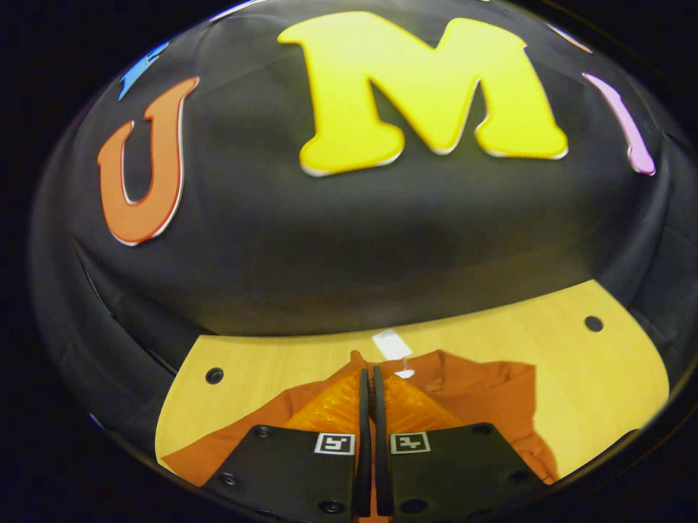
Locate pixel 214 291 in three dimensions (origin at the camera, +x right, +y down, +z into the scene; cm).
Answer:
(-25.5, 6.2, 38.4)

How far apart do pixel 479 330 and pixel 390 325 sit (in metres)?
0.190

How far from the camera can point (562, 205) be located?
0.247m

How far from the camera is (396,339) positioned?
44.8cm

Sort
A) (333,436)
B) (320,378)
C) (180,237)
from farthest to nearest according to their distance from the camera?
1. (320,378)
2. (180,237)
3. (333,436)

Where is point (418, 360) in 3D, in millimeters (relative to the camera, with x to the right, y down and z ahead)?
(125, 208, 380)

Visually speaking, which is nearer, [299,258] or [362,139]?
[362,139]

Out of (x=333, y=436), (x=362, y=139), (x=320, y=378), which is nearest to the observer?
(x=333, y=436)

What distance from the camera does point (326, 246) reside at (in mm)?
313

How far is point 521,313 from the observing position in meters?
0.401

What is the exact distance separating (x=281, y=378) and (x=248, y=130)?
0.489 meters

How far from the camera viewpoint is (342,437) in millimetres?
60

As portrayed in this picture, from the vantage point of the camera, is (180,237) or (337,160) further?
(180,237)

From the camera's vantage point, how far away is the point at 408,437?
2.30 inches

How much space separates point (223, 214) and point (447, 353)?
0.443m

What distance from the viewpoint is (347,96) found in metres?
0.204

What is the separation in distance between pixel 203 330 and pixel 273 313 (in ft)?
1.106

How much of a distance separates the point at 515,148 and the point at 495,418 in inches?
16.52

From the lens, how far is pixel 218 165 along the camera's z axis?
258mm

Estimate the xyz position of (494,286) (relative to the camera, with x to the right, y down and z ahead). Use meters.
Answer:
(0.273, 0.053, 0.375)

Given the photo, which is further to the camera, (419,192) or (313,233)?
(313,233)

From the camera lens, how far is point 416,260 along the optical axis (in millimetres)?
322

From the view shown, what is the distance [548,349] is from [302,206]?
51.6 cm
